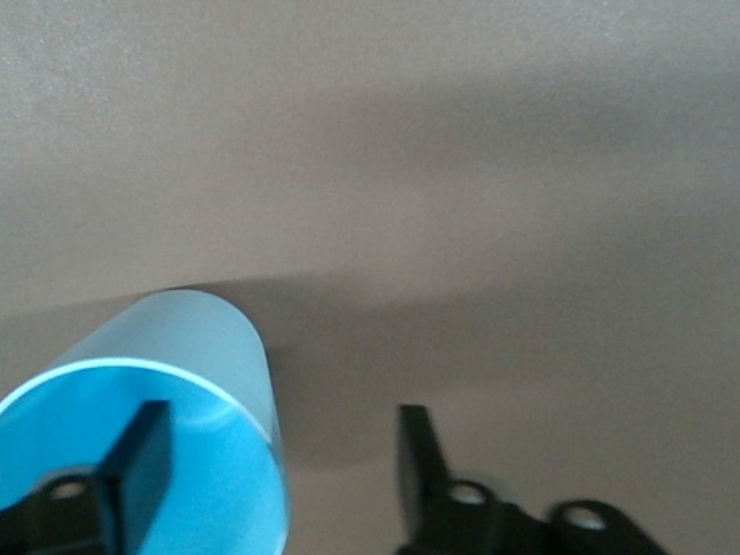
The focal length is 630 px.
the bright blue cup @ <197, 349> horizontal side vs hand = Left.
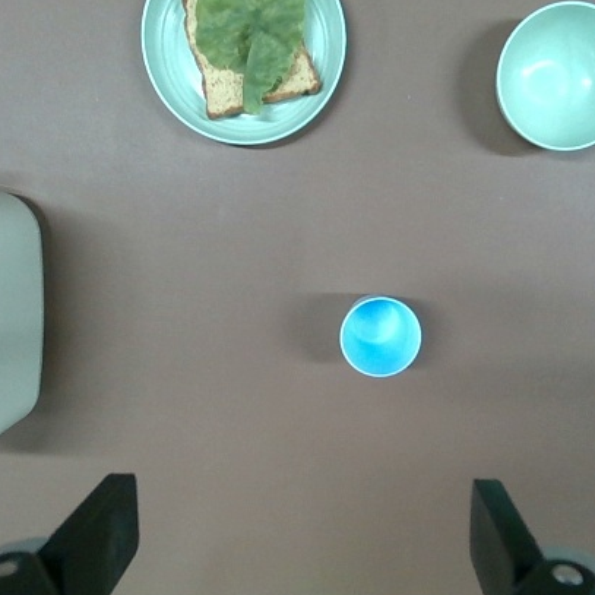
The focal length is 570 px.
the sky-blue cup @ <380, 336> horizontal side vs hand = Right.
